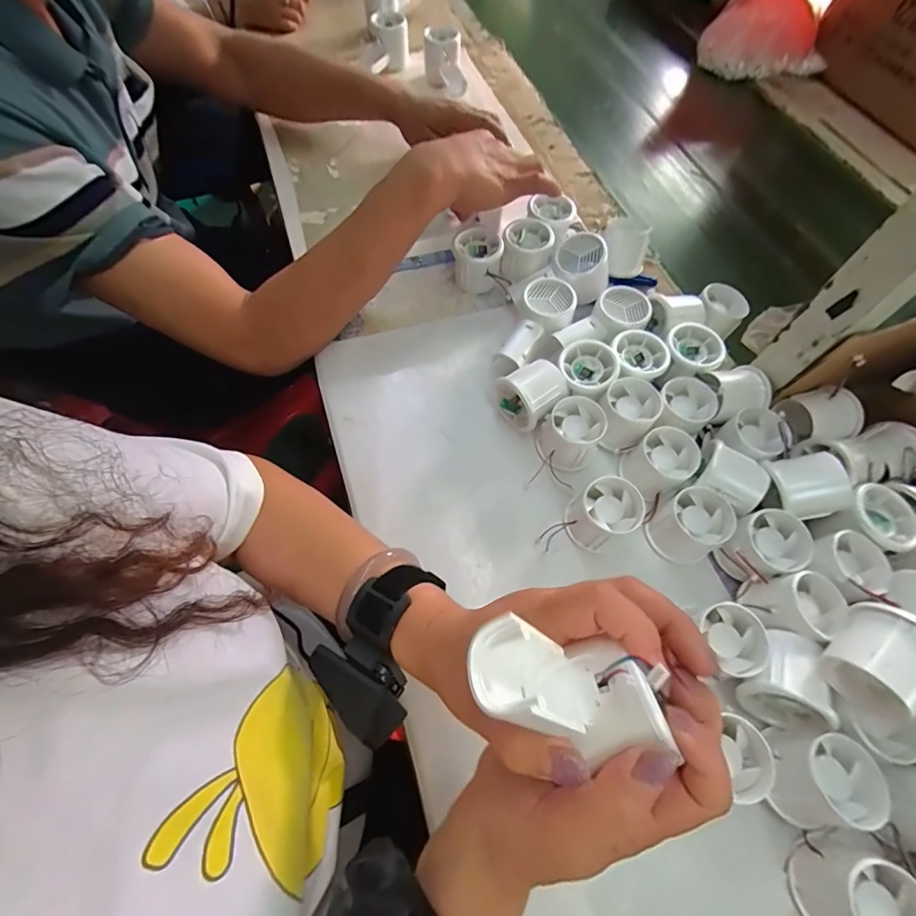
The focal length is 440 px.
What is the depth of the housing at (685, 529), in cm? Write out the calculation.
Edge pixels: (657, 553), (725, 499)
True size ≈ 7.7 cm
Size in the image = sqrt((725 - 657)^2 + (553 - 499)^2) = 87 px
Depth = focal length * true size / size in the image = 440 * 7.7 / 87 = 38.9 cm
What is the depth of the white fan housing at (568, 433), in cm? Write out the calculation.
Edge pixels: (596, 402), (552, 467)
True size ≈ 7.5 cm
Size in the image = sqrt((596 - 552)^2 + (467 - 402)^2) = 78 px
Depth = focal length * true size / size in the image = 440 * 7.5 / 78 = 42.3 cm
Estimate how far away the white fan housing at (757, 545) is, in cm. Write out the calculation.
Edge pixels: (713, 553), (814, 553)
True size ≈ 8.6 cm
Size in the image = 814 - 713 = 101 px
Depth = focal length * true size / size in the image = 440 * 8.6 / 101 = 37.5 cm
